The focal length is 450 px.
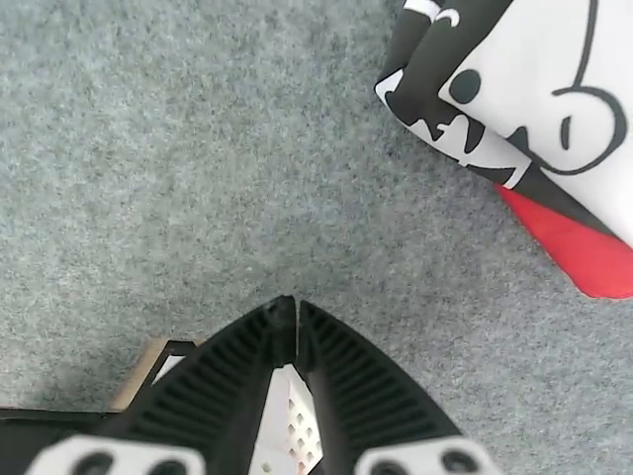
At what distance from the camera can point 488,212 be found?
20.9cm

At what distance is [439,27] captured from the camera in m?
0.15

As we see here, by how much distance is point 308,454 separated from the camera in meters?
0.25

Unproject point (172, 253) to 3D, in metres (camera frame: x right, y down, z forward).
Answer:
(-0.069, 0.010, 0.219)

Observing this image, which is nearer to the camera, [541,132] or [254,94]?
[541,132]

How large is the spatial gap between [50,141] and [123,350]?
4.44 inches

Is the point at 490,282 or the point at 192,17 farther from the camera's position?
the point at 490,282

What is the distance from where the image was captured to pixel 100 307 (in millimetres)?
231

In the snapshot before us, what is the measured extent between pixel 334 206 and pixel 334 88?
0.05m

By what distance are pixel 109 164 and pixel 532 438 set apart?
0.27 meters

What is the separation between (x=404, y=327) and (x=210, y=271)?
0.10 meters

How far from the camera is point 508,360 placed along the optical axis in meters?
0.24

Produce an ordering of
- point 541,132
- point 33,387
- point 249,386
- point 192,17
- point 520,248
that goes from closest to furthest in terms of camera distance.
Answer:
1. point 249,386
2. point 541,132
3. point 192,17
4. point 520,248
5. point 33,387

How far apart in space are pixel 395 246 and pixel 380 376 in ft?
0.41

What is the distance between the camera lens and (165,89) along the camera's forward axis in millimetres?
191

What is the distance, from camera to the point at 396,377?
0.319 ft

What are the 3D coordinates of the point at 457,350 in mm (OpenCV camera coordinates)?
(76, 62, 238)

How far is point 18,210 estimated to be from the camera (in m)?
0.21

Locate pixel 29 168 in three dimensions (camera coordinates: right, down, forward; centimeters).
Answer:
(-12.9, -3.0, 20.5)

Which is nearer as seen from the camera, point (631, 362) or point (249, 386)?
point (249, 386)

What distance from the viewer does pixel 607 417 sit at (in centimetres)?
25.5

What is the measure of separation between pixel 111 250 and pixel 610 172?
20.7 centimetres

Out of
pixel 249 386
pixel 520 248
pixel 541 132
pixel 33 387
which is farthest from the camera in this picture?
pixel 33 387
